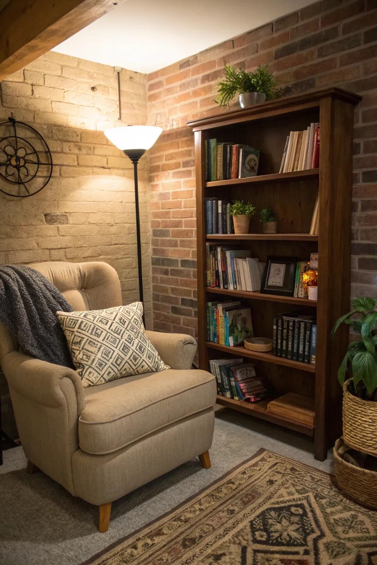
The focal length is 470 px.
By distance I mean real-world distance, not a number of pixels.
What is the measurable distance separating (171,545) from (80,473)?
1.49 ft

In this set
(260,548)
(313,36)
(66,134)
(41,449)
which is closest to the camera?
(260,548)

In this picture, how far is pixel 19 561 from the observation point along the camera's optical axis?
5.69 ft

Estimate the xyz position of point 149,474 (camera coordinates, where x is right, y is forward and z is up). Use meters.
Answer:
(-0.17, 2.06, -0.85)

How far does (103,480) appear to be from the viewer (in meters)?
1.87

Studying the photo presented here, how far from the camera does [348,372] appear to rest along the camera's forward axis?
2449 mm

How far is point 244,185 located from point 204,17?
3.19 feet

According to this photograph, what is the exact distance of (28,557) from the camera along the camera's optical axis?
1.76m

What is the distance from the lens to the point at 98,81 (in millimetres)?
3264

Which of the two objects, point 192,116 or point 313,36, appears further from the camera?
point 192,116

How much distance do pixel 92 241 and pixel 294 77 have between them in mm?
1680

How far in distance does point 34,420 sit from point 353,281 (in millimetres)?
1717

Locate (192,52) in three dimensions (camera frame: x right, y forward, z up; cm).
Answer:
(3, 314, 155)

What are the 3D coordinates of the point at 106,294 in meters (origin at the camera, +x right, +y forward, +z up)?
(-0.49, 2.77, -0.07)

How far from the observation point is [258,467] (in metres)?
2.35

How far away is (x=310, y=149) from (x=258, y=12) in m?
0.86

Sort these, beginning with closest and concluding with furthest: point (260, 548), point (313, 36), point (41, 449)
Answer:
point (260, 548) < point (41, 449) < point (313, 36)

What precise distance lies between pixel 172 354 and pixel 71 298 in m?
0.69

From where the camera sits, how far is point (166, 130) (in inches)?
136

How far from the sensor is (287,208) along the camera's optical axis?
108 inches

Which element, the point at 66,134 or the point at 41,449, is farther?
the point at 66,134

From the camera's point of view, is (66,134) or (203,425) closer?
(203,425)

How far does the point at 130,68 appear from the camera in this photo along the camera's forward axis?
11.2ft
